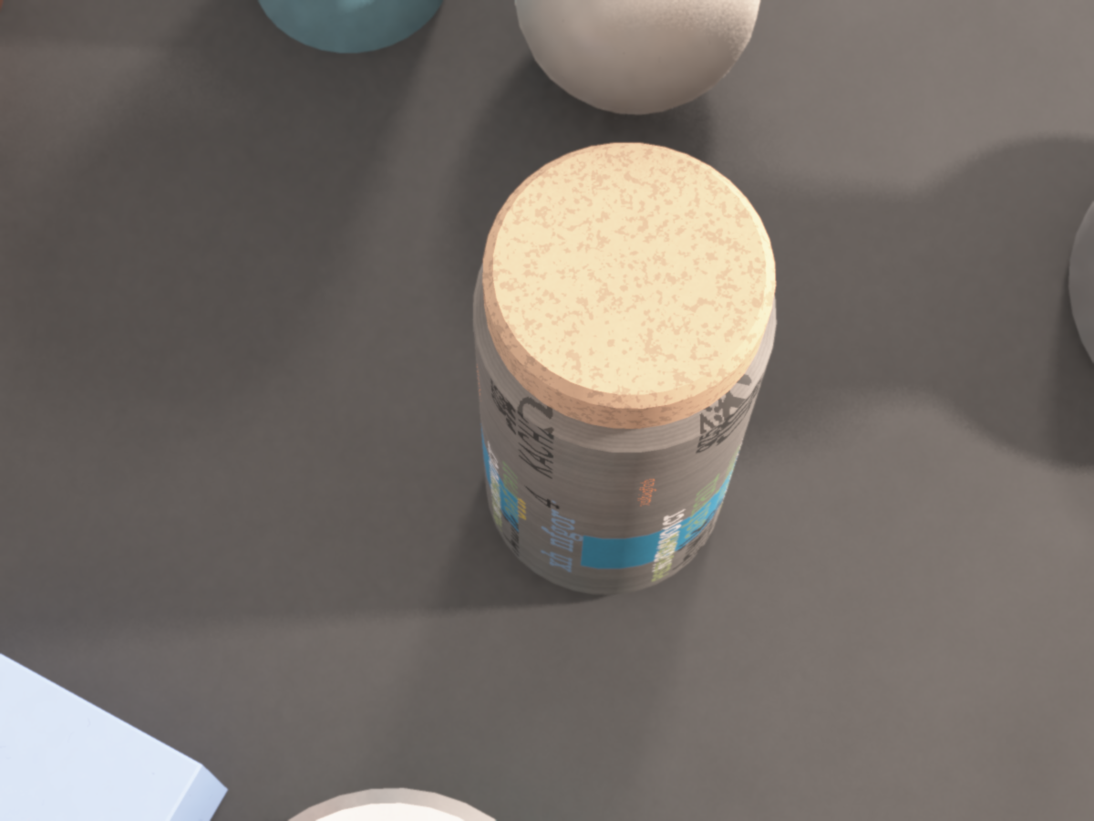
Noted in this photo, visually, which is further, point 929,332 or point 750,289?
point 929,332

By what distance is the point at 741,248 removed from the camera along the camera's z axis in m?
0.345

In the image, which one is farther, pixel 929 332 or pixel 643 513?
pixel 929 332

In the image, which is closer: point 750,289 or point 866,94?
point 750,289

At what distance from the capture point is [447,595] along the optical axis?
1.505 feet

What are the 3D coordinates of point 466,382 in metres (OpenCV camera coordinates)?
(-0.022, -0.007, 0.480)

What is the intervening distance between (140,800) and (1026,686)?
0.220 meters

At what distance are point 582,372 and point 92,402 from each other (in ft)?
0.625

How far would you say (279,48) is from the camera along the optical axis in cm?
51.6

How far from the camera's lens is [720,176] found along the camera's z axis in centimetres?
35.2

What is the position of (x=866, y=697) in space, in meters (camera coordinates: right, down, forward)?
(0.081, 0.073, 0.450)

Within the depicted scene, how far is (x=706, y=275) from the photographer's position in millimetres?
343

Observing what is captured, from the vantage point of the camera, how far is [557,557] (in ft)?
1.414

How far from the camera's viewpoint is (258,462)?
471mm

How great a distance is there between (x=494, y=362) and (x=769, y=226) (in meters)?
0.164

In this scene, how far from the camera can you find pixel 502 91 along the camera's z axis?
512 mm

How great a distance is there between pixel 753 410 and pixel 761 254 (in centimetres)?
13.6
